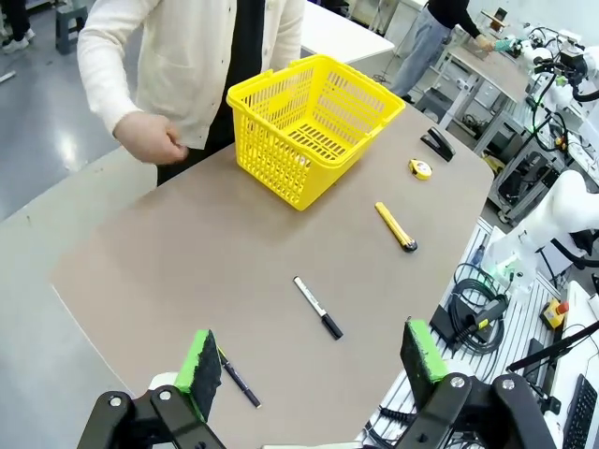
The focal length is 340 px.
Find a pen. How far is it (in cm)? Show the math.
Pixel: (325, 317)
Endpoints: (294, 277), (340, 338)
Apparent size = sqrt((340 - 294)^2 + (338 - 277)^2) = 76 px
True size ≈ 13.8 cm
Depth = focal length * true size / apparent size = 340 * 13.8 / 76 = 61.7 cm
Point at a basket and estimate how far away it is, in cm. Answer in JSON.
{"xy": [309, 117], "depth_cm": 88.3}
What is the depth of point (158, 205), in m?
0.631
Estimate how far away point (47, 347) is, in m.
1.120
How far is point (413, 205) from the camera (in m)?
0.824
